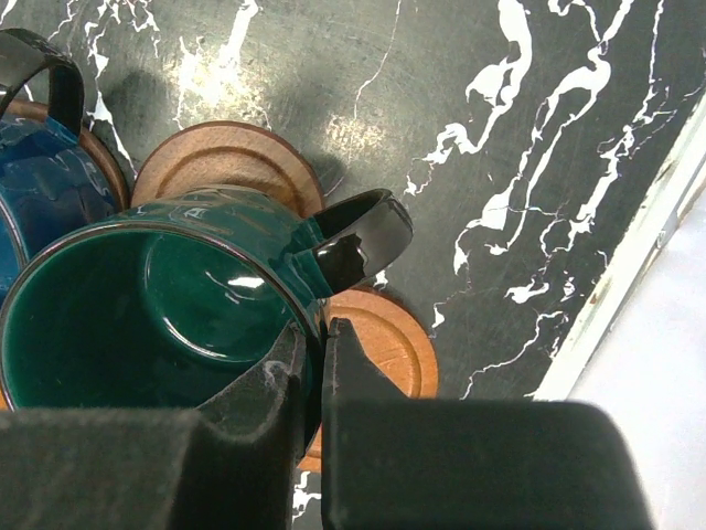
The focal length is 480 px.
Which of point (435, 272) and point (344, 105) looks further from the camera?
point (435, 272)

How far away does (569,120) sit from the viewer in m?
0.23

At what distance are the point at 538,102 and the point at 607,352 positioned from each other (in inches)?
6.99

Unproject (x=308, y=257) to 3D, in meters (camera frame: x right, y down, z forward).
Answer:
(-0.012, -0.002, 0.131)

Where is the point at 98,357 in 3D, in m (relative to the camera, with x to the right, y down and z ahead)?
(-0.079, 0.029, 0.146)

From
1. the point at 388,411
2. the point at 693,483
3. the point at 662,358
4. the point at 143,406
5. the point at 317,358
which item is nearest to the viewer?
the point at 388,411

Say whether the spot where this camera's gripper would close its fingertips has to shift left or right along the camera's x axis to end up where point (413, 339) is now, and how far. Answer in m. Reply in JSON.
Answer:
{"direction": "right", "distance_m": 0.041}

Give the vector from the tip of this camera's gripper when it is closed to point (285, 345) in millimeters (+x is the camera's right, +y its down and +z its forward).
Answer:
(-6, 0, -35)

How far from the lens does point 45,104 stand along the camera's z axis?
20.3 cm

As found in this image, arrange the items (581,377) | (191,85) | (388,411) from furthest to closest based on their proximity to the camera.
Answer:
1. (581,377)
2. (191,85)
3. (388,411)

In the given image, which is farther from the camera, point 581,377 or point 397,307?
point 581,377

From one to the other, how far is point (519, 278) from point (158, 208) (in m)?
0.19

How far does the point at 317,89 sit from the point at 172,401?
0.473 feet

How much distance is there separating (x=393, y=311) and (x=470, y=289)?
0.147 ft

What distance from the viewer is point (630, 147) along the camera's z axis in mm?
240

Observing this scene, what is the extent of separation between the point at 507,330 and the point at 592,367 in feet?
0.33

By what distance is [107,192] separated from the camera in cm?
20.6

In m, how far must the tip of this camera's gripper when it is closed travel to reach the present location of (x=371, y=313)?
0.10

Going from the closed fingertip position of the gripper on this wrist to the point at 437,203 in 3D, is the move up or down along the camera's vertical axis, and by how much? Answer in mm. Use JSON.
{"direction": "up", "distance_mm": 49}

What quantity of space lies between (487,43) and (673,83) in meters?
0.10

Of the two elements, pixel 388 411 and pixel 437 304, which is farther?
pixel 437 304

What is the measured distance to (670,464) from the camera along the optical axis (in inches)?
9.66

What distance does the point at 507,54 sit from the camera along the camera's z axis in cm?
22.1

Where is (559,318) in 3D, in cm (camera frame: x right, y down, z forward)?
(11.4, 3.0, 26.5)

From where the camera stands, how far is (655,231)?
10.65 inches

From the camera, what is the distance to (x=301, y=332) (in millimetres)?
122

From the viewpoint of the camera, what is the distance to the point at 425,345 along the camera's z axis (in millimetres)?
248
